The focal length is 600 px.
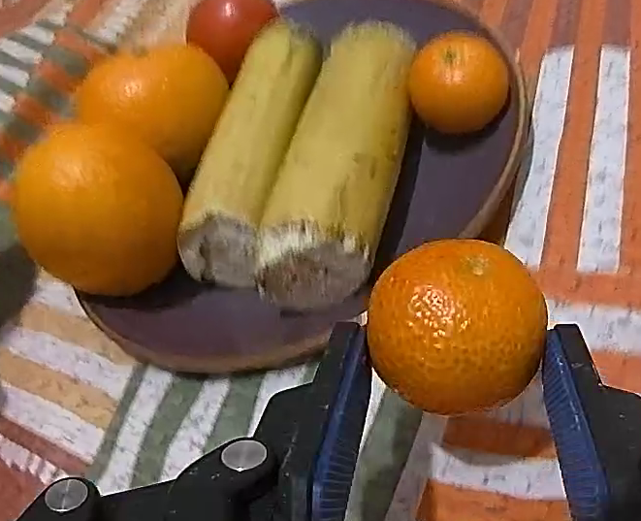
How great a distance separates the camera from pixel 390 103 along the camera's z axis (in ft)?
0.639

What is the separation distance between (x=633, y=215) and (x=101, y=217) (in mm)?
168

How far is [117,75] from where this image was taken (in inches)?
8.68

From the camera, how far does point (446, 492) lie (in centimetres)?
14.1

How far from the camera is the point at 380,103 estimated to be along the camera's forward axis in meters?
0.193

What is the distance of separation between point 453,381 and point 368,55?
0.449ft

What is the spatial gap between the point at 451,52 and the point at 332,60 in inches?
1.79

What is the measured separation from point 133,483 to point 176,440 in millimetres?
21

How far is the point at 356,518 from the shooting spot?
14.2 cm

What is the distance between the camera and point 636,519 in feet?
0.213

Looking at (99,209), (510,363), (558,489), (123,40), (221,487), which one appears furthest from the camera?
(123,40)

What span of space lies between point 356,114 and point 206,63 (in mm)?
79

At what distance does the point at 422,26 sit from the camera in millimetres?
239

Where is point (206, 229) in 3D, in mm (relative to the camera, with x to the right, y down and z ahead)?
(-37, -9, 190)

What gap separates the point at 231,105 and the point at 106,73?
0.058 metres

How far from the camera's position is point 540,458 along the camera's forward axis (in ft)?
0.465

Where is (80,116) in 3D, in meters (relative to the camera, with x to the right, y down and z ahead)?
(-0.100, -0.055, 0.226)

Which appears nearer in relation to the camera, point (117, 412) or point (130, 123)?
point (117, 412)

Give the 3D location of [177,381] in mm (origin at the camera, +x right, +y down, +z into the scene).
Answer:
(-47, 40, 190)

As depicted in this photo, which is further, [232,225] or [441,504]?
[232,225]

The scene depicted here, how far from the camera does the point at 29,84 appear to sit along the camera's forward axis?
31.7 cm

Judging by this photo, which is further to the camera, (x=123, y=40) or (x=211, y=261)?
(x=123, y=40)

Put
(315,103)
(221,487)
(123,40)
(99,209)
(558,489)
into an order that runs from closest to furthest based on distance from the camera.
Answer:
(221,487), (558,489), (99,209), (315,103), (123,40)
